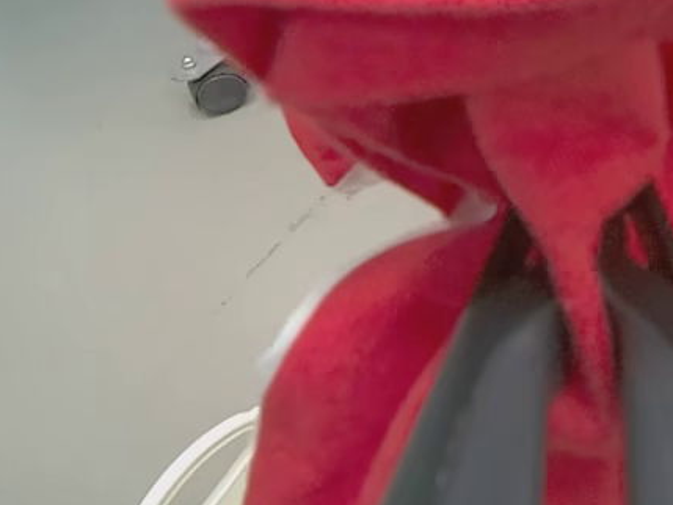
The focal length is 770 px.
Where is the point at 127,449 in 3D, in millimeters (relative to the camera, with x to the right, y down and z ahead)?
(-148, 144, 681)

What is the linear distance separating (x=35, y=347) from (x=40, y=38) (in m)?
0.50

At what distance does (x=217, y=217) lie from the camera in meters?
0.82

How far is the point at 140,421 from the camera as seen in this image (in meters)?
0.69

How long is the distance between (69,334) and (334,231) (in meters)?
0.23

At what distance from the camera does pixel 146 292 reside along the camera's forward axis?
777 mm

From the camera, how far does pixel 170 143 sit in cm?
90.9

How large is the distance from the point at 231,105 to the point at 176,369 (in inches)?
12.84

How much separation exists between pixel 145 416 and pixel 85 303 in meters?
0.14

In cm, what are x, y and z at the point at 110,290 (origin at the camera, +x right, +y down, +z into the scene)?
(-19.2, 2.9, 79.1)

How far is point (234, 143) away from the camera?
0.89 meters

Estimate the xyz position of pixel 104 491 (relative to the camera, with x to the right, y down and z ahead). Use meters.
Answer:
(-0.159, 0.169, 0.664)

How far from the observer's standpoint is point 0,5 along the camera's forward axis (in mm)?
1179

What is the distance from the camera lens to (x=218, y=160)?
0.87 metres

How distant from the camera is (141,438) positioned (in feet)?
2.24

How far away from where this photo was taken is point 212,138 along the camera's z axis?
89.6cm
